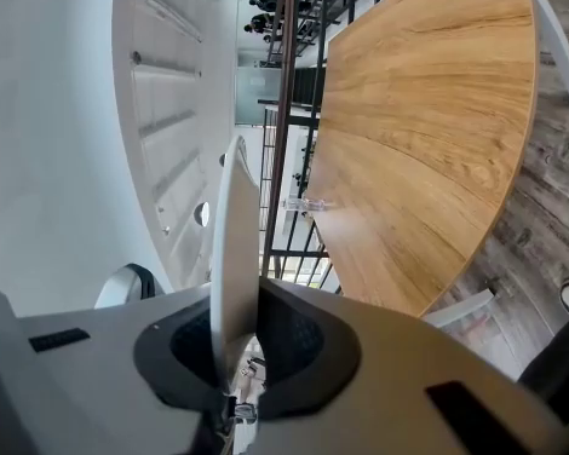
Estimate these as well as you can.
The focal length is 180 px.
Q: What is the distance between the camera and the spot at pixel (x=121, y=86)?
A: 0.69 metres.
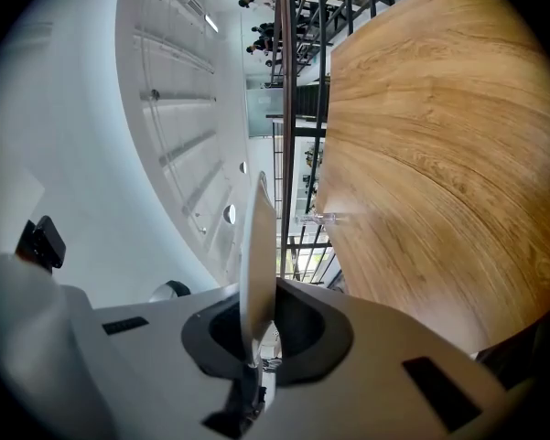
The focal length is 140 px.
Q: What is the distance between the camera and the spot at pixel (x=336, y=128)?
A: 0.56 metres.
